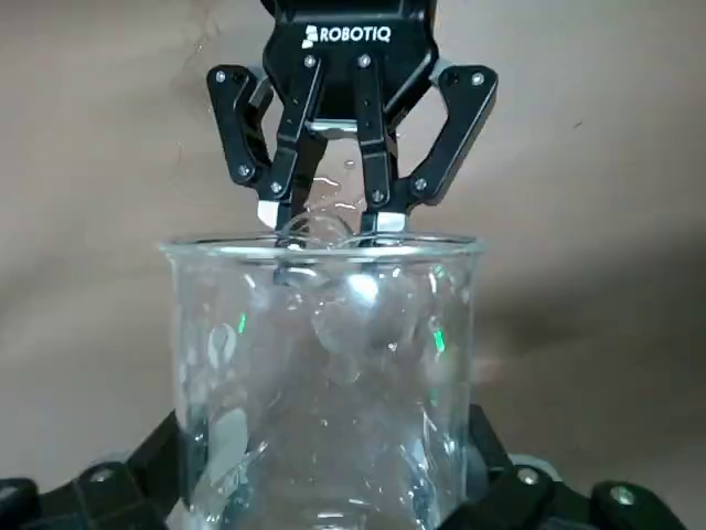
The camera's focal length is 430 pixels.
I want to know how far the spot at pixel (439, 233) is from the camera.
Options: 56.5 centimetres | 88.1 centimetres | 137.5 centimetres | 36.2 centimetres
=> 36.2 centimetres
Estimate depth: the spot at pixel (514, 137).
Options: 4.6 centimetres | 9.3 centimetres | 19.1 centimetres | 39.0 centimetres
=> 39.0 centimetres
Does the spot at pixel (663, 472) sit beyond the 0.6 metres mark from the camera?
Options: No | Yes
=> No
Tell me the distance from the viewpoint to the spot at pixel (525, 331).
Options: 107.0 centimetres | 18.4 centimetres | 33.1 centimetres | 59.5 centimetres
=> 33.1 centimetres
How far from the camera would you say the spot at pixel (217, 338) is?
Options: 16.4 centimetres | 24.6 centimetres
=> 16.4 centimetres
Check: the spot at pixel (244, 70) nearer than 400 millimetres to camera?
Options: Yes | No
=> Yes
